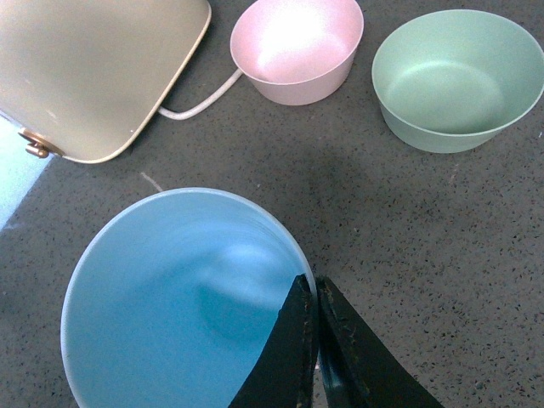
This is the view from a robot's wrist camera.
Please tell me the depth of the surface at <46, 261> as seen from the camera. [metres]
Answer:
0.326 meters from the camera.
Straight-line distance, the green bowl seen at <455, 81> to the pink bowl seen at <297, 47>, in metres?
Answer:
Best guess: 0.150 meters.
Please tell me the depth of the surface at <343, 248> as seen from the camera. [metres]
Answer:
It's roughly 0.266 meters from the lens.
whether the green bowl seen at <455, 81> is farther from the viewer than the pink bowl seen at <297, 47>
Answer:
no
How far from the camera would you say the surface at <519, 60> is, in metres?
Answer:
0.251 meters or so.
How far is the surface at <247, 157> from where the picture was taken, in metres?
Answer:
0.314 meters or so.
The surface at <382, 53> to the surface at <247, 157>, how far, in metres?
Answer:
Somewhere around 0.143 meters.
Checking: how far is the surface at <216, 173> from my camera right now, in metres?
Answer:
I'd say 0.316 meters.
